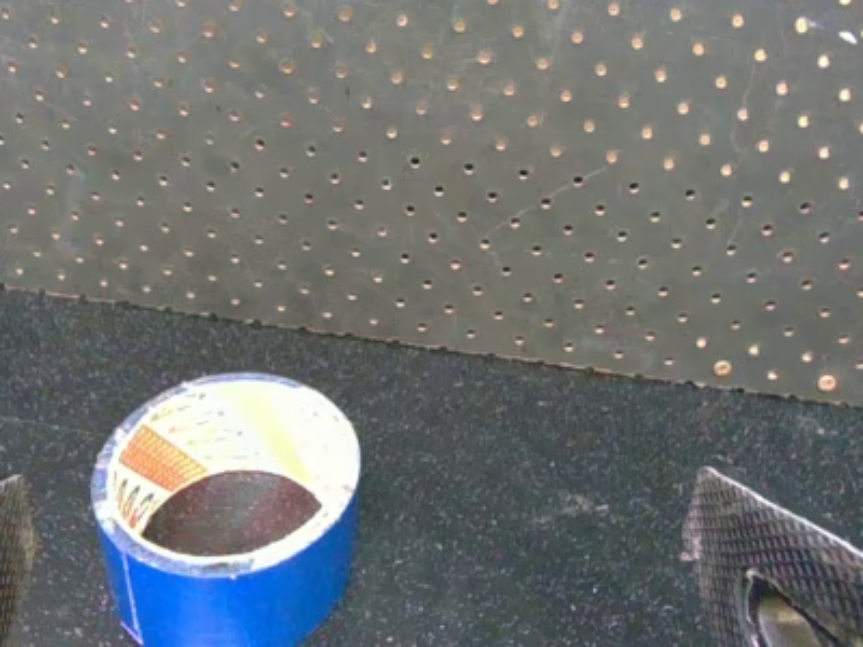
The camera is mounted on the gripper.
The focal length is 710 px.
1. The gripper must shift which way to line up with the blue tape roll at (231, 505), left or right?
left
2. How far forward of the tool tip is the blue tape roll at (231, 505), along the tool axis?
roughly 0.131 meters
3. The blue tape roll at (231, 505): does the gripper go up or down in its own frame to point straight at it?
down
